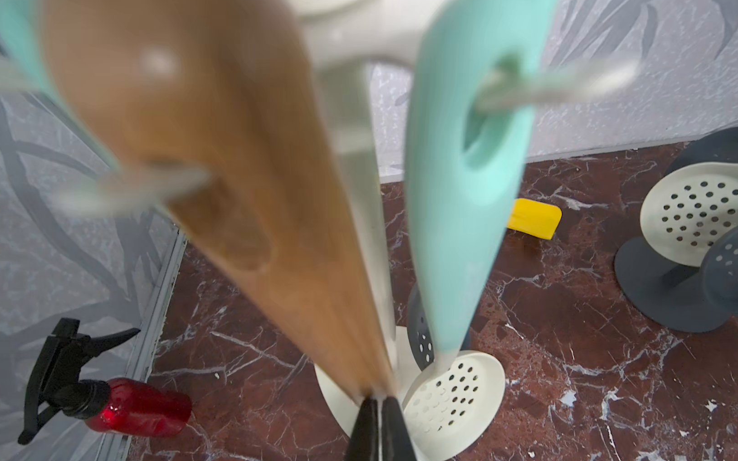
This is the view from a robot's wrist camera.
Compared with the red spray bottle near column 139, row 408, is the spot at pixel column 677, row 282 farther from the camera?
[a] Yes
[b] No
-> a
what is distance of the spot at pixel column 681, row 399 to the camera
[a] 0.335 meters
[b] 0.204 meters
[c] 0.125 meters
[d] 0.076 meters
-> a
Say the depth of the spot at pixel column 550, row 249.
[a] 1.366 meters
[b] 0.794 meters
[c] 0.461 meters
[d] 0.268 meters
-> c
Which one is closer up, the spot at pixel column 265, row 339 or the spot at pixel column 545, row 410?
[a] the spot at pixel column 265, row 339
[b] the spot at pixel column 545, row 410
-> b
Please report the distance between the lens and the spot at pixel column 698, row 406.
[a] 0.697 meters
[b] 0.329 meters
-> b
